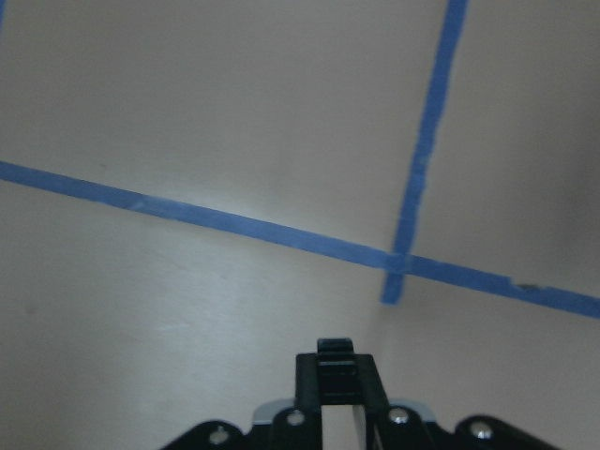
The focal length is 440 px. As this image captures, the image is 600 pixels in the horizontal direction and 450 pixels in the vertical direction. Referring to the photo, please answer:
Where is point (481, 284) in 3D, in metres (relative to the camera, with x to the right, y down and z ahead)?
(0.089, 0.030, 0.217)

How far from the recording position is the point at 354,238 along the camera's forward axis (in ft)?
0.73

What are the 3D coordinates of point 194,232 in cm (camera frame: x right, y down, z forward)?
(-5.7, 0.4, 23.3)

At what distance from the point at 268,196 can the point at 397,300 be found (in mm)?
85

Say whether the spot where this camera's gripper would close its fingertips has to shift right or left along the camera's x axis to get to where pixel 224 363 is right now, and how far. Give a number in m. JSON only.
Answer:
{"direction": "left", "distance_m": 0.053}

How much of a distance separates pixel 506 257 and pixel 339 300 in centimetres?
8.5

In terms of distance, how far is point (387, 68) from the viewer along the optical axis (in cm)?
21.9

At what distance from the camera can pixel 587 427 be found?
0.700 ft

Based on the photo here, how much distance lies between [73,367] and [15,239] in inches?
3.11

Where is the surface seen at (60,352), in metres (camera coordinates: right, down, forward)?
(-0.135, 0.072, 0.244)

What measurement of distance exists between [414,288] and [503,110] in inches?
3.87

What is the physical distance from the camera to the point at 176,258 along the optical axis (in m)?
0.23

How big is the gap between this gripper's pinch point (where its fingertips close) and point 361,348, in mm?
68

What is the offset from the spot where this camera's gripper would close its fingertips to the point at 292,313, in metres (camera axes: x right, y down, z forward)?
(-0.016, -0.011, 0.068)

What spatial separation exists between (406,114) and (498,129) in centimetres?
4.5

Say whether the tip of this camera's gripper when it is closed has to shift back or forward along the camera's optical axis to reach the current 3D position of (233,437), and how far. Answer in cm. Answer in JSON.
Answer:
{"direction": "back", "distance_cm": 5.5}

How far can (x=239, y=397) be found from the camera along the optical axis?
23.3cm

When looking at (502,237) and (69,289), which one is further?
(69,289)

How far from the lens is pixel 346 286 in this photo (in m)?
0.23

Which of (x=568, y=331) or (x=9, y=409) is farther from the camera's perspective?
(x=9, y=409)

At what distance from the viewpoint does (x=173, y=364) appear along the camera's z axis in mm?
236

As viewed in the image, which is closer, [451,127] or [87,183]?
[451,127]

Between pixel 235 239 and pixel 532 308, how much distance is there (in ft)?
0.50

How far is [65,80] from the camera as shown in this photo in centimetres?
23.9

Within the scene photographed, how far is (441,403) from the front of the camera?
0.22 meters
